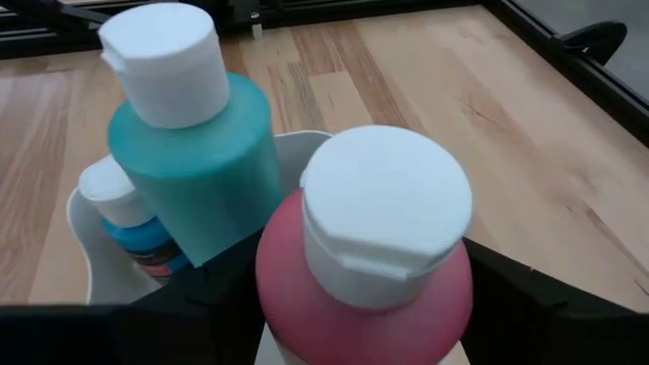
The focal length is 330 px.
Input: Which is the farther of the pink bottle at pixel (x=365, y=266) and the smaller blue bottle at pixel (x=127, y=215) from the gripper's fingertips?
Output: the smaller blue bottle
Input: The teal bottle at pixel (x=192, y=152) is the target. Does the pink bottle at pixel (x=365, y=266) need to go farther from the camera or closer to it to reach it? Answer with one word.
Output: farther
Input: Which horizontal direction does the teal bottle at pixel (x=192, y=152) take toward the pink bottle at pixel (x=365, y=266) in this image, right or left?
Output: right
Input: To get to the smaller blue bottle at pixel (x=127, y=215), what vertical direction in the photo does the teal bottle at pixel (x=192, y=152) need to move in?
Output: down
